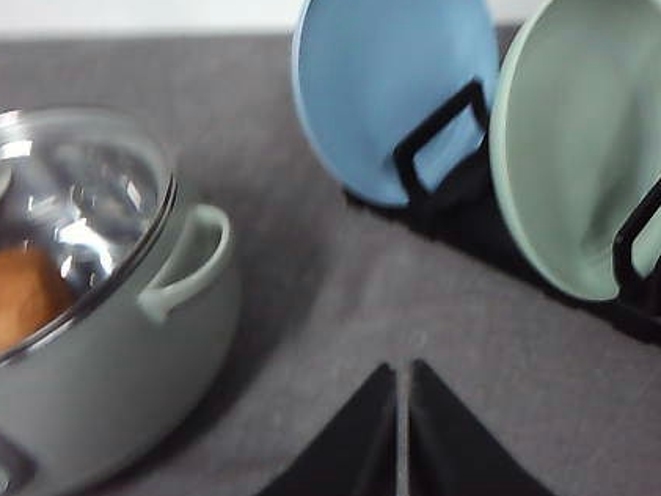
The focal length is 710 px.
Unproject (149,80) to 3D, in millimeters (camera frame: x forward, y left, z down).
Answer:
(828, 205, -191)

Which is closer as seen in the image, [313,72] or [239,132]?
[313,72]

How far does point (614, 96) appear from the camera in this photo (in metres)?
0.45

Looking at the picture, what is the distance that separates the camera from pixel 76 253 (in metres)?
0.56

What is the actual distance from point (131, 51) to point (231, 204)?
14.43 inches

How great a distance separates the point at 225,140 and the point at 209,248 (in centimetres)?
27.8

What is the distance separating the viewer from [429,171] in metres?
0.56

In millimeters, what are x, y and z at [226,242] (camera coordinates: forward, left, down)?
(411, 58, -3)

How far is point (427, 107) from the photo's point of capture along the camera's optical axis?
56.4 centimetres

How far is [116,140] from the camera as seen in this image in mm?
503

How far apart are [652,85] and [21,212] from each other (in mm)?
462

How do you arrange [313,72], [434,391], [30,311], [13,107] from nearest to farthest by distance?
[434,391] < [30,311] < [313,72] < [13,107]

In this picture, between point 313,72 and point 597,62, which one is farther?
point 313,72

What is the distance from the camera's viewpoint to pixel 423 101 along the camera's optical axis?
1.838 ft

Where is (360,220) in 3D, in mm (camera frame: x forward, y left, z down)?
(578, -24, -22)

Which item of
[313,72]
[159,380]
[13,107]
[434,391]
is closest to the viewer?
[434,391]

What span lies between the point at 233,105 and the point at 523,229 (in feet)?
1.46

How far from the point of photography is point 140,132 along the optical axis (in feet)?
1.59

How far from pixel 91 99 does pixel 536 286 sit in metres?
0.57

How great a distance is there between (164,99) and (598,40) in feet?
1.65

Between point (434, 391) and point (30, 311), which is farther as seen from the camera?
point (30, 311)

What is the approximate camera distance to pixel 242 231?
0.60 metres

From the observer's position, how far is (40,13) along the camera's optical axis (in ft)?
3.18
